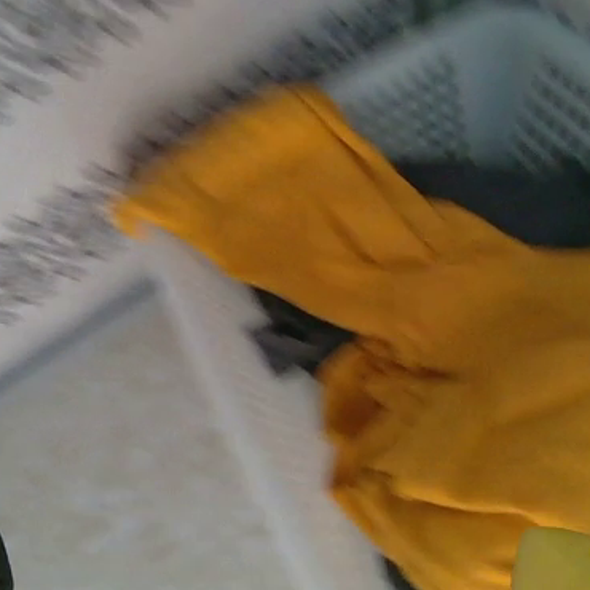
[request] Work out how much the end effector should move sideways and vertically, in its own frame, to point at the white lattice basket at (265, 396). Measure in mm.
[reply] To line the gripper up with the white lattice basket at (265, 396) in its own frame, it should move 5 millimetres right and 106 millimetres down.
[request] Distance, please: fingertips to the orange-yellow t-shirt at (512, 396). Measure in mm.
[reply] Around 190 millimetres, I'd say.
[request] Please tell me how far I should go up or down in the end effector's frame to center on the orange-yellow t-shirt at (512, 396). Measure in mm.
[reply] The up/down offset of the orange-yellow t-shirt at (512, 396) from the tool axis, in the gripper frame, is 64 millimetres down.
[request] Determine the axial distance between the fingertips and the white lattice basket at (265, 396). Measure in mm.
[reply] The white lattice basket at (265, 396) is 211 millimetres ahead.
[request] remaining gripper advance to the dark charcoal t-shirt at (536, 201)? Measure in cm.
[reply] It's 27.0 centimetres.
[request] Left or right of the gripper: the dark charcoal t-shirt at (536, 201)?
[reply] Right, no doubt.
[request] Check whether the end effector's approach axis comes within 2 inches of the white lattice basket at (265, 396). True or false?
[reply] false
